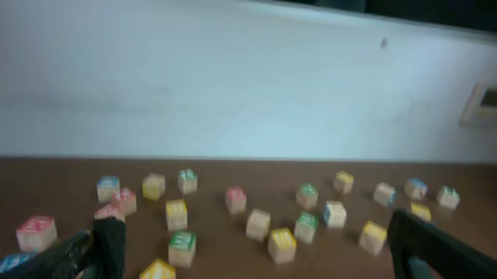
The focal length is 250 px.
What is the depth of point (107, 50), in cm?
53.3
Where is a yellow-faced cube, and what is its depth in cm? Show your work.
Position in the image: (176, 212)
Opposite edges: (166, 215), (187, 214)
Size in pixels = sqrt((187 - 166)^2 + (215 - 214)^2) = 21 px
Real size: about 3.3 cm
Depth = focal length * real size / size in pixels = 250 * 3.3 / 21 = 39.3 cm
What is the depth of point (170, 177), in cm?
56.7
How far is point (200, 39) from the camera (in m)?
0.559
